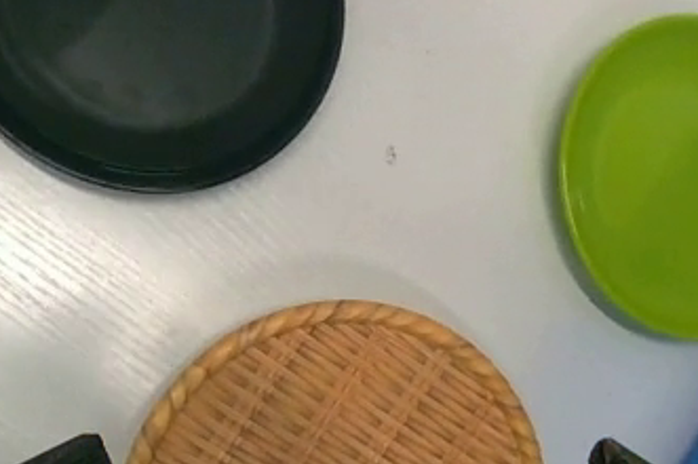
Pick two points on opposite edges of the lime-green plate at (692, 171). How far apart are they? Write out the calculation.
Physical span ≈ 14.8 cm
Opposite edges: (692, 15), (692, 338)
Span in the image = 338 − 15 = 323 px
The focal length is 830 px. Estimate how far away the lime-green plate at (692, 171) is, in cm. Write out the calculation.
Distance = focal length × physical span ÷ span in the image = 830 × 14.8 ÷ 323 = 38.0 cm
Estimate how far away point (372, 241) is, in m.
0.34
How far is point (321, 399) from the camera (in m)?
0.33
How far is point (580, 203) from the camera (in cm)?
37.0
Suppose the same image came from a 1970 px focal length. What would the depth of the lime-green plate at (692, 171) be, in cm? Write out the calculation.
Distance = focal length × physical span ÷ span in the image = 1970 × 14.8 ÷ 323 = 90.3 cm
